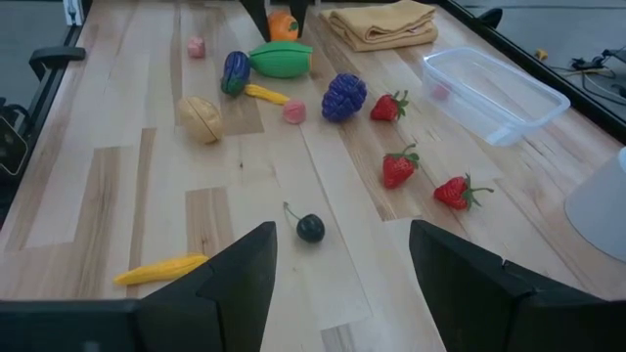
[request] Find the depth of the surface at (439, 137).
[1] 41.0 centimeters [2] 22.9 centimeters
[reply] 1
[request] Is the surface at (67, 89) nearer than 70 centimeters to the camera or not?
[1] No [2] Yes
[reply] 2
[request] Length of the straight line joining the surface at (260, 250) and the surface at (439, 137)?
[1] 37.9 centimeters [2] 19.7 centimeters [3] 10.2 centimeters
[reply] 1
